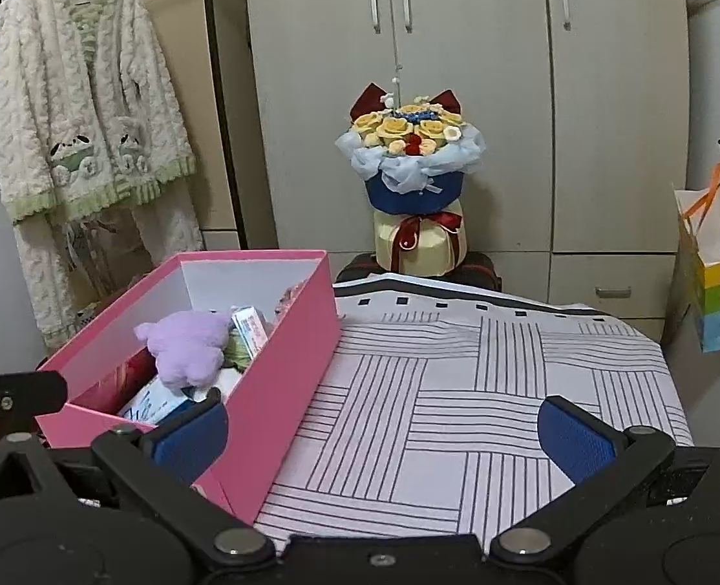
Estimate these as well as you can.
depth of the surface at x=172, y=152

about 120.1 centimetres

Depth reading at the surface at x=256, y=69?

about 109.1 centimetres

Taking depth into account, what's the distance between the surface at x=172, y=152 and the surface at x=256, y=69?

about 32.4 centimetres

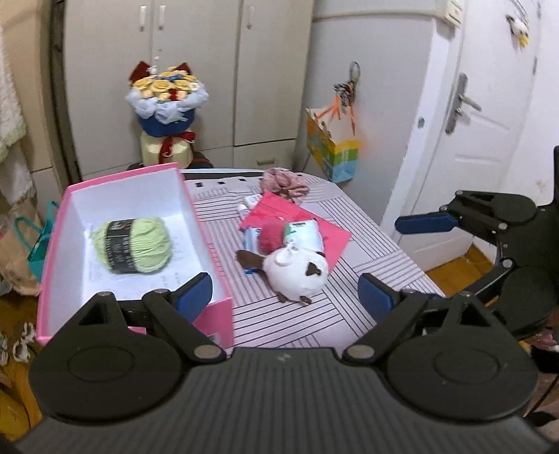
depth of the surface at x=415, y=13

about 53.3 centimetres

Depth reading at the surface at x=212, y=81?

about 94.9 centimetres

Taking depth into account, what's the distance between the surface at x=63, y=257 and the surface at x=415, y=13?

about 101.4 centimetres

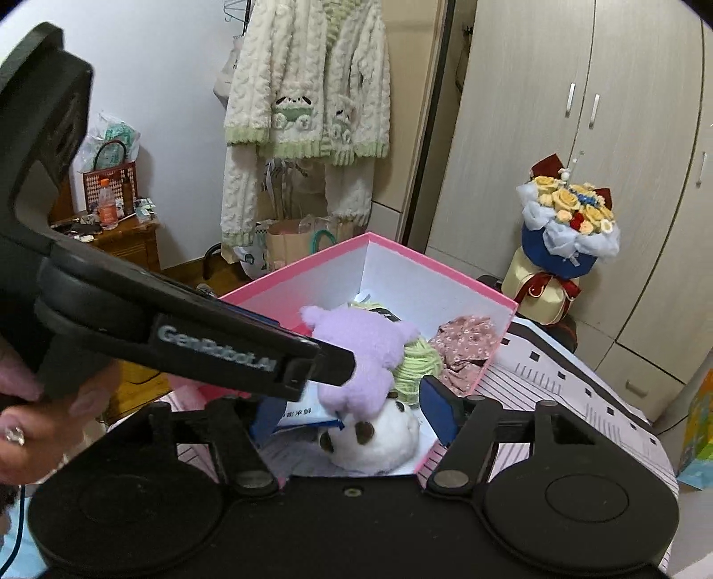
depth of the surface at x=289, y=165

about 141.3 centimetres

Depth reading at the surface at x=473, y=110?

about 80.0 centimetres

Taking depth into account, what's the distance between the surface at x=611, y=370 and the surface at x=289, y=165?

about 154.1 centimetres

